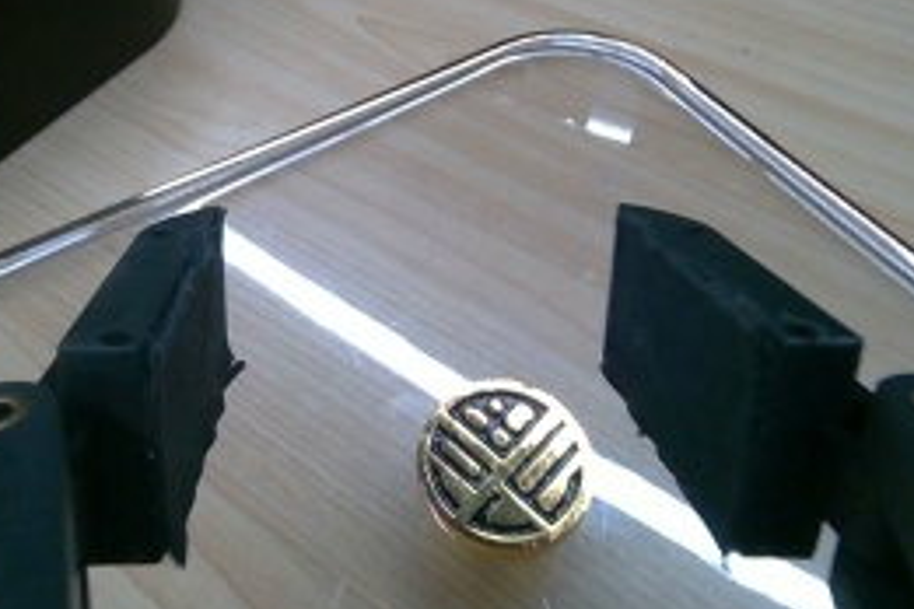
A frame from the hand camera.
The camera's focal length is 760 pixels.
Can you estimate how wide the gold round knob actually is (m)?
I'd say 0.031 metres.
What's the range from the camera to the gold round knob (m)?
The depth is 0.143 metres.
